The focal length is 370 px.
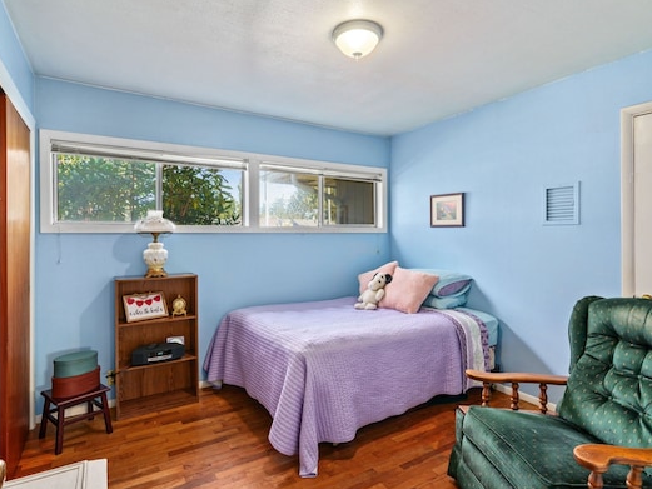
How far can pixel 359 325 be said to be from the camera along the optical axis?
280cm

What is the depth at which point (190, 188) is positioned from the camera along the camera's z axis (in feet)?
10.8

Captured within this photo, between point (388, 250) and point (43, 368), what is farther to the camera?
point (388, 250)

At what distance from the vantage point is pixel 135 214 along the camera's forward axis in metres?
3.06

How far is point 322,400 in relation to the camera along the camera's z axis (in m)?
2.25

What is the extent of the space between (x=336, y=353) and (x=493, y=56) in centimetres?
221

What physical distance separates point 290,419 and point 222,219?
77.1 inches

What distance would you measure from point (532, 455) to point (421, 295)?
5.97 feet

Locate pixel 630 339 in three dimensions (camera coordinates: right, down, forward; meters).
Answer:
(1.46, 0.46, 1.84)

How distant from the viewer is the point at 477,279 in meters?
3.53

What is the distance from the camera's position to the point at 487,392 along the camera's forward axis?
6.85 feet

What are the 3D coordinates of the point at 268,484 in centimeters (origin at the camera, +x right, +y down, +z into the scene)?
(-32, 132, 204)

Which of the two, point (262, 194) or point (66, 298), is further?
point (262, 194)

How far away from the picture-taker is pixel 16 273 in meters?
2.10

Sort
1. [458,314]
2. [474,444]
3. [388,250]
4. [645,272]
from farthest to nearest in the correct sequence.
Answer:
1. [388,250]
2. [458,314]
3. [645,272]
4. [474,444]

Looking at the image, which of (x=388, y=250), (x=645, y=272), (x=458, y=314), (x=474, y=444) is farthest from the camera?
(x=388, y=250)

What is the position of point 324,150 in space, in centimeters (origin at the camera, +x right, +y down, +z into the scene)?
(-2, -103, 402)

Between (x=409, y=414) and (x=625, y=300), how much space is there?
1656 mm

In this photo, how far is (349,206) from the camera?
4347 mm

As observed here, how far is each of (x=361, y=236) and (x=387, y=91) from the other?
67.9 inches

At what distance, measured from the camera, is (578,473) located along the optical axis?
1.46 meters

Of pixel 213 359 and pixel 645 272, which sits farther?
pixel 213 359

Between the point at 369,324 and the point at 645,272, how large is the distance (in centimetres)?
180
